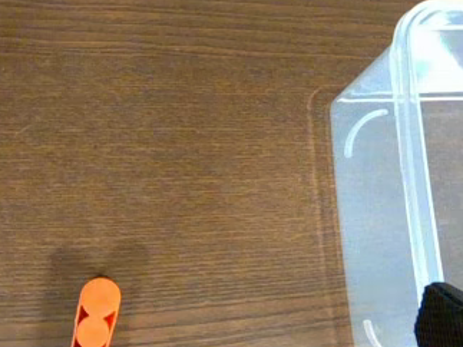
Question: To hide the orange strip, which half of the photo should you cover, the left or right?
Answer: Left

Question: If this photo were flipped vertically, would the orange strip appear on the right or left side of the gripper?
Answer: Left

